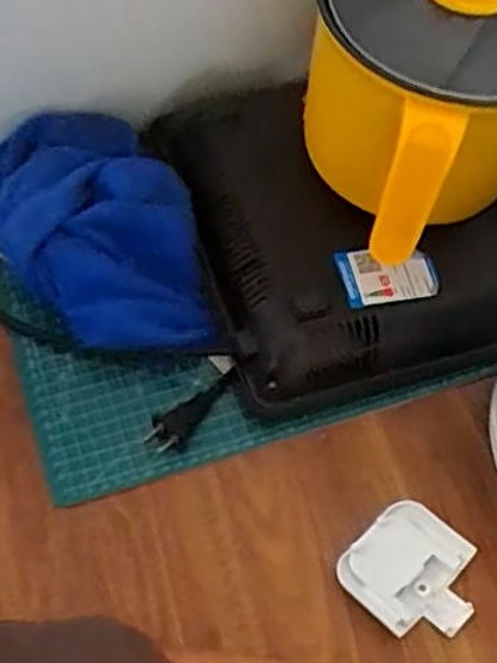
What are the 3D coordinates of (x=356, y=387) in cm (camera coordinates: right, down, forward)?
(7.5, 3.9, 54.0)

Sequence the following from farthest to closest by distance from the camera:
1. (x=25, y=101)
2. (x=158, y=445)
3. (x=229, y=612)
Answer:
(x=25, y=101)
(x=158, y=445)
(x=229, y=612)

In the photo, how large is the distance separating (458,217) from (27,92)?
0.349 metres

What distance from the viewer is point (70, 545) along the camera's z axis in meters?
0.491

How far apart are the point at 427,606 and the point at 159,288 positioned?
0.275 metres

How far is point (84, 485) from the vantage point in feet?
1.677

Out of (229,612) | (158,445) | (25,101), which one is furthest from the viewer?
(25,101)

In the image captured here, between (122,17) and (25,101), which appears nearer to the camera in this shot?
(122,17)

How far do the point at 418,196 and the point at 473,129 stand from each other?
0.048 metres

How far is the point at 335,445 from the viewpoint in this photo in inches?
20.78

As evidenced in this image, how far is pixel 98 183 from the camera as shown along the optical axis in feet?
1.800

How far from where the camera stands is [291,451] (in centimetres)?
52.7

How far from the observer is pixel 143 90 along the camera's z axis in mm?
639

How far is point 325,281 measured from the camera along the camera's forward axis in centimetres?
53.6

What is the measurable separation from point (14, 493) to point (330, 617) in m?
0.221

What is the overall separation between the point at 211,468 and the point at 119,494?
0.207ft

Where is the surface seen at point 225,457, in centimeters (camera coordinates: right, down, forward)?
(-1.6, 8.5, 52.6)

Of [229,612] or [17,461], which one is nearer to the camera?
[229,612]

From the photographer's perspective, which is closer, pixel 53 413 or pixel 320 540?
pixel 320 540

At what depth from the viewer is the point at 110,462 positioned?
515mm

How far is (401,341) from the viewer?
536 mm

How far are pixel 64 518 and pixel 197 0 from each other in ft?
1.145

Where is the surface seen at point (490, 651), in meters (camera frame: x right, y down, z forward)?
(0.146, 0.192, 0.458)
